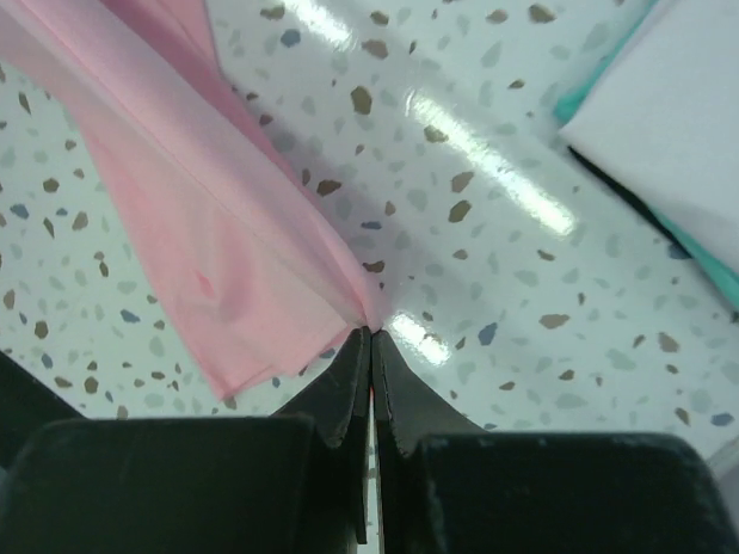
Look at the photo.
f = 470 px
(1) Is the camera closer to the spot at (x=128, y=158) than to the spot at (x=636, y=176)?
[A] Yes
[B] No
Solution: B
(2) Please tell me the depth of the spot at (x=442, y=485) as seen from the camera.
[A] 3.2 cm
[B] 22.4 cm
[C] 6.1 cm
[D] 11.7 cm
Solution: A
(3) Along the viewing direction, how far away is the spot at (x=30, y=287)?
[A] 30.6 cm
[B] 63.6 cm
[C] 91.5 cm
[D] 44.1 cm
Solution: D
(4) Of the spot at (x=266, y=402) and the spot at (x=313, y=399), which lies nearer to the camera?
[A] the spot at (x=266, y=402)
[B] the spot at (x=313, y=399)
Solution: B
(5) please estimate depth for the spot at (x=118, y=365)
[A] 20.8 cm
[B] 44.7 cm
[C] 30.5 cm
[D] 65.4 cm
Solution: B
